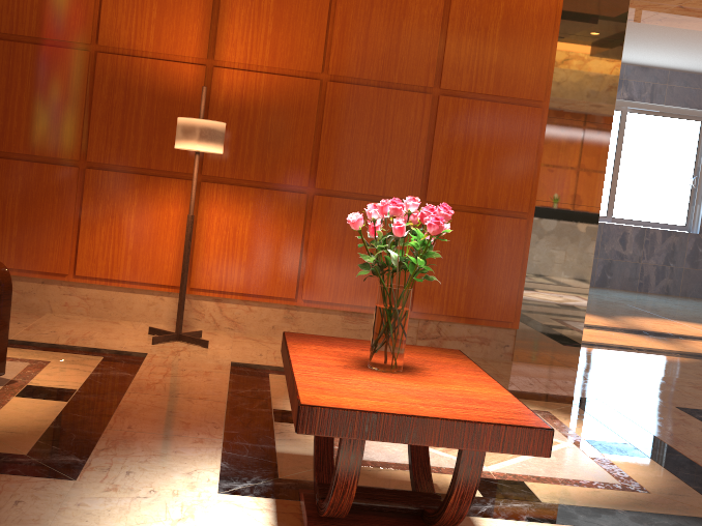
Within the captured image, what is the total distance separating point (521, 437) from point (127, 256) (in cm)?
433

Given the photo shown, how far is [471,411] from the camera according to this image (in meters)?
2.69

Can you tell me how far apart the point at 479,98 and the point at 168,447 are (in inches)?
150

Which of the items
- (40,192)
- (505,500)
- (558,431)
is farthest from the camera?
(40,192)

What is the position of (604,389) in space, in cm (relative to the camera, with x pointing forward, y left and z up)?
(614, -167, -84)

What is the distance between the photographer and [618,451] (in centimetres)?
457

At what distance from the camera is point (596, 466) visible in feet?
14.0

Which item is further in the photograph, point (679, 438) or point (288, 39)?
point (288, 39)

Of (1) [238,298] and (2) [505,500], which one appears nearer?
(2) [505,500]

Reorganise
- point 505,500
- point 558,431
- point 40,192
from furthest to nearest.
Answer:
1. point 40,192
2. point 558,431
3. point 505,500

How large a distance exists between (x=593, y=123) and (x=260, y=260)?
2595 mm

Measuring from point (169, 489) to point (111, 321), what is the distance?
3320 mm

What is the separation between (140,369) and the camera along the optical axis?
5.04m

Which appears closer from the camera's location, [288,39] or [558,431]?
[558,431]

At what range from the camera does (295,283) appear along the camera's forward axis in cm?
653

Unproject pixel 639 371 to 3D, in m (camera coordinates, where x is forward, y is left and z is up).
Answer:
(7.06, -2.18, -0.82)

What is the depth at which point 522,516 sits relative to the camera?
3.45 meters

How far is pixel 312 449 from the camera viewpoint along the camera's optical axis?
3943mm

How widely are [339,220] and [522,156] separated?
4.56ft

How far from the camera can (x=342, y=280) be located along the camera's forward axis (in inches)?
258

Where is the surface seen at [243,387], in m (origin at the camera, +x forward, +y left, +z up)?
(4.91, 0.58, -0.67)

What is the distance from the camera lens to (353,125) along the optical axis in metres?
6.46

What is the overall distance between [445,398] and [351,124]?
12.8 feet
